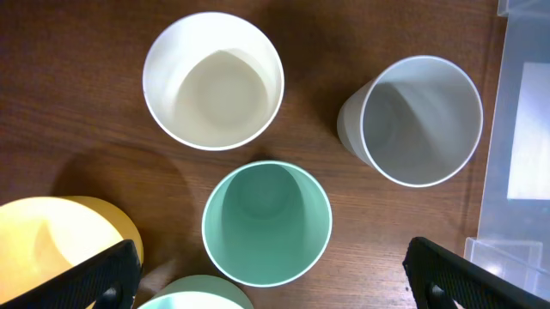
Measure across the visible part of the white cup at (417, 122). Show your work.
Physical size ≈ 7.7 cm
Opposite edges: (368, 164), (469, 78)
Size in pixels = √((469 − 368)² + (164 − 78)²) = 133 px
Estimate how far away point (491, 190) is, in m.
0.260
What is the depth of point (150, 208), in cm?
24.4
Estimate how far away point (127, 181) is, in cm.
24.0
